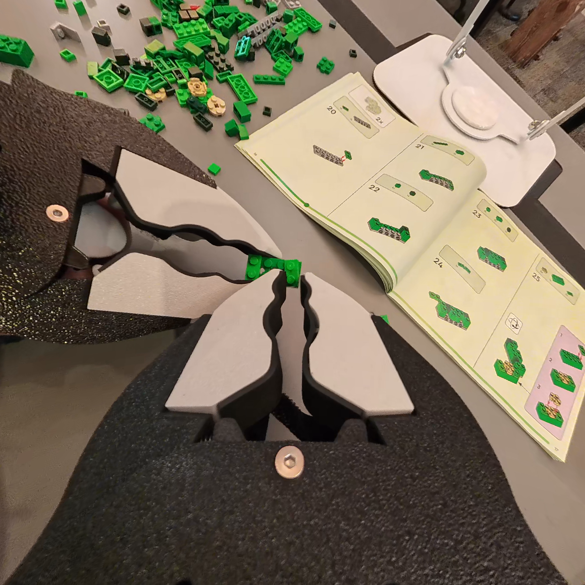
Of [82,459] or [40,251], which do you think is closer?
[82,459]

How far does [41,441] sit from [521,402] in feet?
1.159

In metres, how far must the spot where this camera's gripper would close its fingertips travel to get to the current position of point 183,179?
0.073

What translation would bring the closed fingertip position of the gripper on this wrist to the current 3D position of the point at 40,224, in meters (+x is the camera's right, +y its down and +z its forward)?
(-0.088, -0.014, -0.058)

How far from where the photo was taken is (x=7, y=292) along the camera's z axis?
0.082 metres

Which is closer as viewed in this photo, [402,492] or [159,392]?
[402,492]

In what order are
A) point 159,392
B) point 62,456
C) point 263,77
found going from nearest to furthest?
point 159,392
point 62,456
point 263,77

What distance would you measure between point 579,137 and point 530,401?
7.776ft

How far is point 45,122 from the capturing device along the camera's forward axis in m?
0.085

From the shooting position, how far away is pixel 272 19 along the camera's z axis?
0.828 feet

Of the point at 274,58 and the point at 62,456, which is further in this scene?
the point at 274,58

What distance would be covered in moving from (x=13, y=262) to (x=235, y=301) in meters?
0.074

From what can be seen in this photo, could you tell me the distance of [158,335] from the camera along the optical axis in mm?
171

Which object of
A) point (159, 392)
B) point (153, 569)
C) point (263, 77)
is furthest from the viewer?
point (263, 77)

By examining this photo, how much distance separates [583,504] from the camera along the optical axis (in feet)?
0.665

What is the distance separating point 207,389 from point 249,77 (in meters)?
0.302

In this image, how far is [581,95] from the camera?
169.3cm

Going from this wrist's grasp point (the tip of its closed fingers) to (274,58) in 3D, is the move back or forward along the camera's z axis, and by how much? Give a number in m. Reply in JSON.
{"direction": "forward", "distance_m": 0.113}

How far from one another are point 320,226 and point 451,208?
0.124m

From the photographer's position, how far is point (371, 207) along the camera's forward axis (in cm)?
21.6

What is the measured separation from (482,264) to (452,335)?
8.6 cm

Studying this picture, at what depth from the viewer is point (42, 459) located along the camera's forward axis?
141 mm

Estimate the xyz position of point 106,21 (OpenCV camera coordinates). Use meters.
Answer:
(-0.170, -0.247, 0.223)

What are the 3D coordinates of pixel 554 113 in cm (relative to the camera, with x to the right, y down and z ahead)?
(166.8, -114.1, 156.2)

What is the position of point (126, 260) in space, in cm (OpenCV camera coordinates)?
(-7.0, -1.4, 10.4)

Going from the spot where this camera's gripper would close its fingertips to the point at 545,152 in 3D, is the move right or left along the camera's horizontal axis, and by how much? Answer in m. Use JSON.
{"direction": "right", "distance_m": 0.320}

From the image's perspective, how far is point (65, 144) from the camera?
8.9 cm
